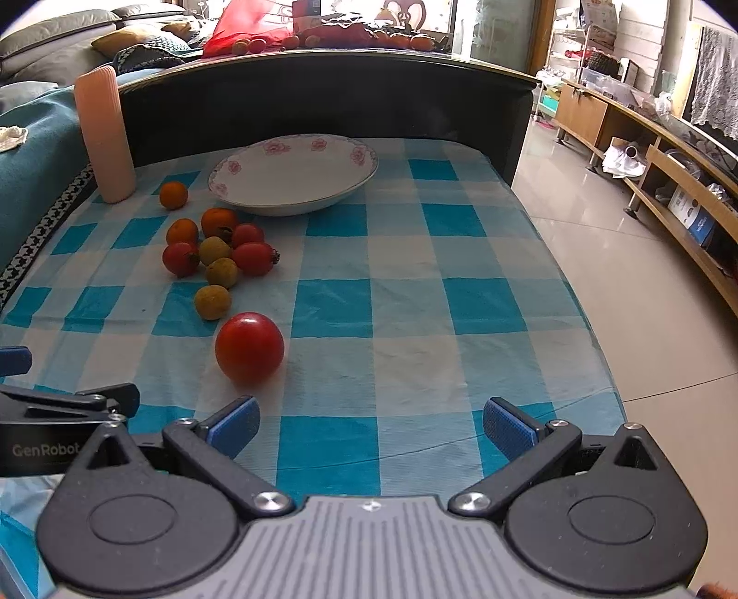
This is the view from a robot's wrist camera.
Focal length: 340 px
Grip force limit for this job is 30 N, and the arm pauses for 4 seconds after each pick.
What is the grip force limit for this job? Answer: The grip force limit is 30 N.
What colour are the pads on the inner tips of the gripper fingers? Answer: The pads are blue.
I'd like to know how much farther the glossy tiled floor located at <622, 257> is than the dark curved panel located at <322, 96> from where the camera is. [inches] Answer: approximately 17.4 inches
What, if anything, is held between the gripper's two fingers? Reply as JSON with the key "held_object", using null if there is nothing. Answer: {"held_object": null}
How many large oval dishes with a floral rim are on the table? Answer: Just one
